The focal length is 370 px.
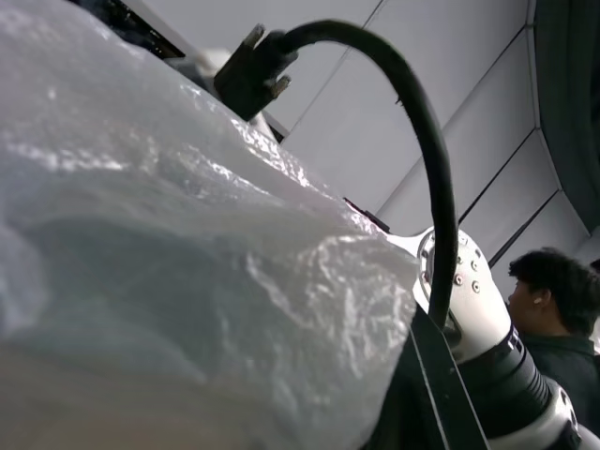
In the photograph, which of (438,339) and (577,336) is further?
(577,336)

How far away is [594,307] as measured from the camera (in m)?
0.895

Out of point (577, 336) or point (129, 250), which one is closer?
point (129, 250)

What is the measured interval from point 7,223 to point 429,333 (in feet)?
0.232

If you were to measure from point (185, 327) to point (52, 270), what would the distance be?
1.9 cm

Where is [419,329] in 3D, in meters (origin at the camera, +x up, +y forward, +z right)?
(-0.020, 0.071, 0.023)

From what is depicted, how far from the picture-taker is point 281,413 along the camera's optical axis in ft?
0.178

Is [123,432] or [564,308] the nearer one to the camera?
[123,432]

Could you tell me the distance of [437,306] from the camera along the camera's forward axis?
0.110 metres

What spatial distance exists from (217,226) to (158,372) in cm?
2.4

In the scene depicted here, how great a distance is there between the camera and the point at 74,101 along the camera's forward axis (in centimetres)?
5.9

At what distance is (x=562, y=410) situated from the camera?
0.185 metres

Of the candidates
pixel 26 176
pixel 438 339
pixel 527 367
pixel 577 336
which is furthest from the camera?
pixel 577 336

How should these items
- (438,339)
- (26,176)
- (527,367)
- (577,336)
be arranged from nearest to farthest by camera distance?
(26,176) < (438,339) < (527,367) < (577,336)

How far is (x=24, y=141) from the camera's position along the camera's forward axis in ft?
0.161

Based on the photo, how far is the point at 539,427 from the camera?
0.178 m

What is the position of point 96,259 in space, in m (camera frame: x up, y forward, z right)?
(-0.005, 0.052, -0.029)

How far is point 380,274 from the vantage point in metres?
0.069

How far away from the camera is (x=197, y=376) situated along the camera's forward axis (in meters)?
0.052

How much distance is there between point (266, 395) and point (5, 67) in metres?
0.062

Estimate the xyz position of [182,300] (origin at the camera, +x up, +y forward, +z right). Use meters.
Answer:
(-0.011, 0.056, -0.018)
